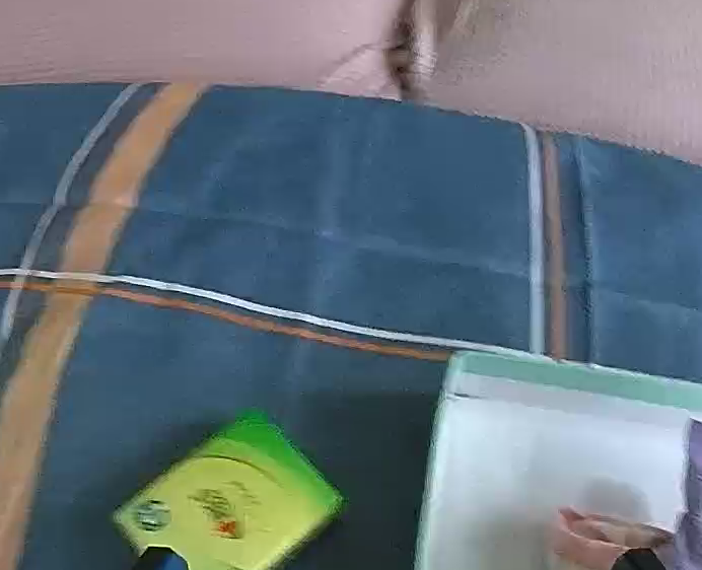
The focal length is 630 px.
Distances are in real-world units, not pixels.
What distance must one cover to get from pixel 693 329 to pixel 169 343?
22.9 cm

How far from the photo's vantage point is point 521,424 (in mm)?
223

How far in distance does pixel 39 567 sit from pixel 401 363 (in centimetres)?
16.2

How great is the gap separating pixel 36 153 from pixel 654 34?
1.428ft

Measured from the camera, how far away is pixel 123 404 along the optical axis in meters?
0.229

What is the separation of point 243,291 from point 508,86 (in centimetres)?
23.5

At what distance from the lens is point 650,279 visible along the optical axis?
26.9 centimetres

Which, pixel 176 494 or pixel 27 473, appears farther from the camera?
pixel 27 473

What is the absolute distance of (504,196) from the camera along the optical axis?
0.297 metres

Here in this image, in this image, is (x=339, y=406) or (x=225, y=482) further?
(x=339, y=406)

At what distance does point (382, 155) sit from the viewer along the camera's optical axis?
1.022 feet

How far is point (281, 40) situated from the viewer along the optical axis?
16.20 inches

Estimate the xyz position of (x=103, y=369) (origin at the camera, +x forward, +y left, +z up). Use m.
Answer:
(0.238, 0.101, -0.031)

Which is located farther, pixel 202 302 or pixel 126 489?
pixel 202 302

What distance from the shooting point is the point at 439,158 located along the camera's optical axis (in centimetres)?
31.2

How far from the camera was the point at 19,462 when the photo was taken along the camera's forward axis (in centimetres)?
21.5

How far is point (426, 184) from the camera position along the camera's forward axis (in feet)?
0.985

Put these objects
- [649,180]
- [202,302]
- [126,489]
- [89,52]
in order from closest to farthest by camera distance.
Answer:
[126,489] → [202,302] → [649,180] → [89,52]

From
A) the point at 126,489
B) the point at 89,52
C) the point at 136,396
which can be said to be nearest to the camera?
the point at 126,489

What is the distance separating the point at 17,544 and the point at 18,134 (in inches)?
9.51

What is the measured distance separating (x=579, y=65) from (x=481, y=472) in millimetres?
305

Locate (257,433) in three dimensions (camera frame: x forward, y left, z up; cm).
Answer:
(20.4, 3.2, -4.9)

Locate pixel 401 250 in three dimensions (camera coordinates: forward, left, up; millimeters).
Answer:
(275, -22, 16)
